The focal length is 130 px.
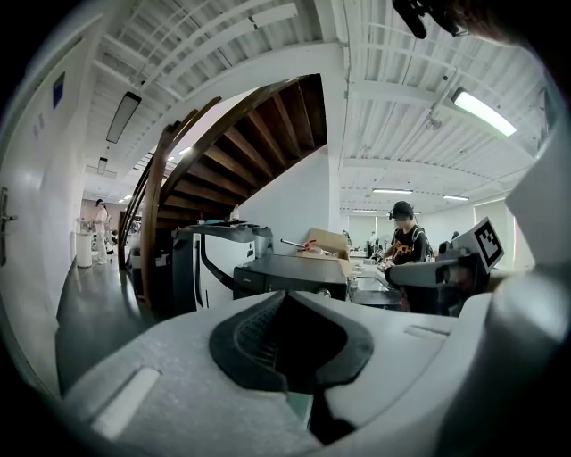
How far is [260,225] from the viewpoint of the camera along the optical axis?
2295mm

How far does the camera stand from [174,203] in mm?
1456

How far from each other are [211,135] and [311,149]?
1588mm

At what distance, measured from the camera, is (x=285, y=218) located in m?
2.208

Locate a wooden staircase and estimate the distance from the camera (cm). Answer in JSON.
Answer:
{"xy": [231, 152], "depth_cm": 142.8}

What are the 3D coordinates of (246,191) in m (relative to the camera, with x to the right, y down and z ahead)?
(-0.675, -0.598, 2.281)

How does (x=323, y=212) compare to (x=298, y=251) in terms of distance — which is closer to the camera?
(x=298, y=251)

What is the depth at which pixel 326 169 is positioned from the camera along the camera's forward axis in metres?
2.097

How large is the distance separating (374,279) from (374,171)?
109.69 inches

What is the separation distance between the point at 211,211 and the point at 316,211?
1.744 m

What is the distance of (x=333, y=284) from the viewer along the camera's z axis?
1.806 ft

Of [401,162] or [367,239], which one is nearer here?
[401,162]

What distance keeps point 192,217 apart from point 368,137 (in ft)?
10.557

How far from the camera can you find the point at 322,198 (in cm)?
209.9

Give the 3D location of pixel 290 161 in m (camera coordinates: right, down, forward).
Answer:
(0.092, -1.088, 2.143)

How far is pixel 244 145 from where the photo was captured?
1385 mm

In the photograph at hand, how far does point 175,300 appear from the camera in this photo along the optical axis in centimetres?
94.8

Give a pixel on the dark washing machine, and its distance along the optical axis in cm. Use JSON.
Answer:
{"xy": [294, 271], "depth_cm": 70.1}

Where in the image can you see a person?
[406,244]
